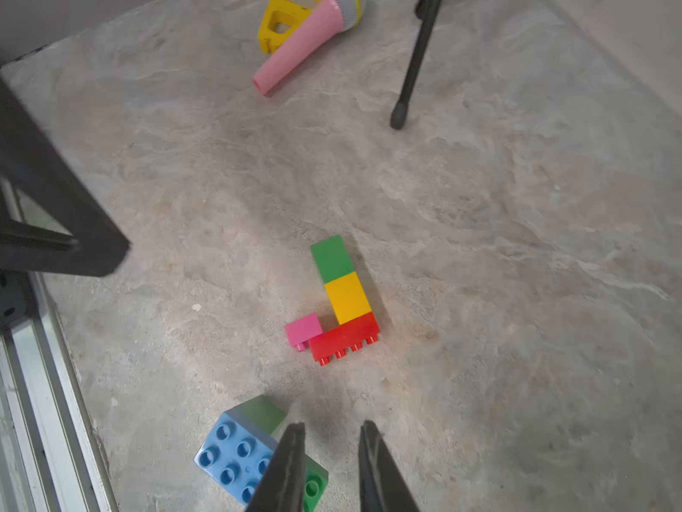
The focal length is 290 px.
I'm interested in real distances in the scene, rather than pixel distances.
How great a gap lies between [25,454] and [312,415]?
0.27m

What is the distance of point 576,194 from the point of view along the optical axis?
34.7 cm

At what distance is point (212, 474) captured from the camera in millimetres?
160

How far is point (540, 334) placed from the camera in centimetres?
29.2

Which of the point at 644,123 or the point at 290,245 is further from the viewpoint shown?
the point at 644,123

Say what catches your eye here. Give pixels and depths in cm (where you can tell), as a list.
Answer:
- green brick (332, 259): 27.6 cm
- toy microphone (305, 39): 37.5 cm
- pink brick (303, 330): 25.7 cm
- yellow triangle (274, 27): 41.0 cm
- music stand leg (408, 75)
- yellow brick (347, 298): 26.5 cm

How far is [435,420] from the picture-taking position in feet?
0.86

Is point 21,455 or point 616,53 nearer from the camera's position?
point 21,455

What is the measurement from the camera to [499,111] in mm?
387

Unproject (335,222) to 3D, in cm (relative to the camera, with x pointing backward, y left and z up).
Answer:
(-32.8, 0.7, 3.4)

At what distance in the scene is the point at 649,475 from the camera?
0.25 meters

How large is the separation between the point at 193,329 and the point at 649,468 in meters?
0.44

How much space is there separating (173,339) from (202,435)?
9.1 centimetres

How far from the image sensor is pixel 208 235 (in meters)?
0.32

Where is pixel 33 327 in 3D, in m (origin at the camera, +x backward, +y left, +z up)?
(-0.283, 0.319, -0.068)

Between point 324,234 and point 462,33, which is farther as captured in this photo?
point 462,33

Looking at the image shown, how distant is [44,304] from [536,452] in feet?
1.67

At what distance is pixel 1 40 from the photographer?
1.318 feet
